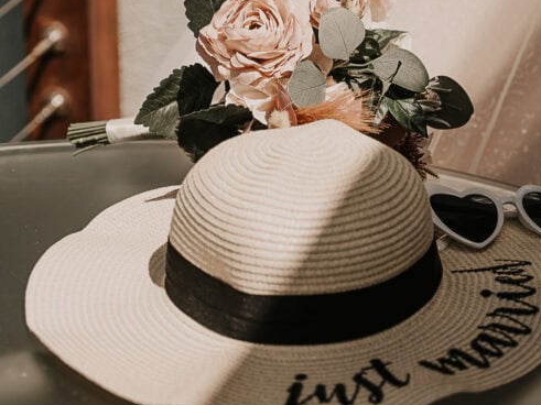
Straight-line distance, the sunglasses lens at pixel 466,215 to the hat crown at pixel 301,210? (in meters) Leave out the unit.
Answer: 0.22
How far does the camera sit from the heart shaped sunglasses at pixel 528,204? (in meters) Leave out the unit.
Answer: 1.41
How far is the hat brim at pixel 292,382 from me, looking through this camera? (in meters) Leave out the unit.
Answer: 1.17
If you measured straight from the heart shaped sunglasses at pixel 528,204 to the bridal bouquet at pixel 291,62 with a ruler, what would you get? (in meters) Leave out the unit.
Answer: 0.22
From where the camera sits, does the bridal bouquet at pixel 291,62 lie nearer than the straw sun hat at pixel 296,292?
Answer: No.
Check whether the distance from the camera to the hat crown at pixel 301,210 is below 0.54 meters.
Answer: No.
